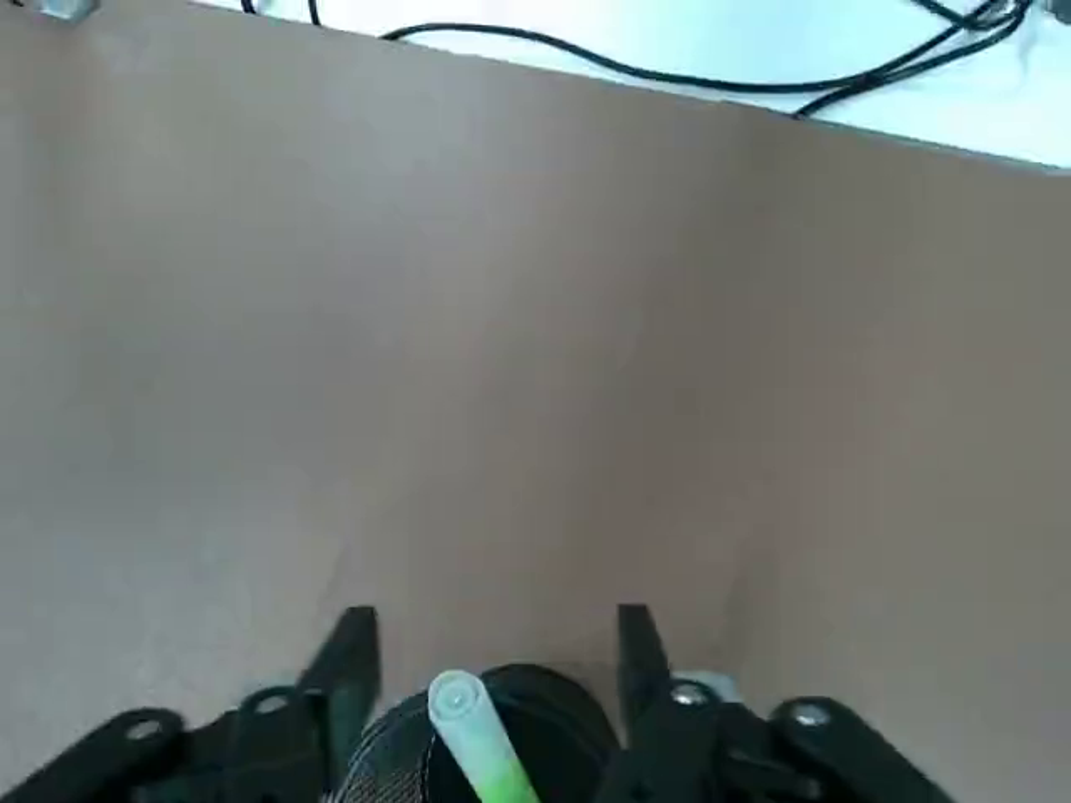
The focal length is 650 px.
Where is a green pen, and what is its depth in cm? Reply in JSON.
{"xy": [474, 743], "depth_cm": 16.9}
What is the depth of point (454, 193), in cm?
35.0
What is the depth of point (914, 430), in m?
0.283
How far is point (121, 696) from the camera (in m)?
0.285
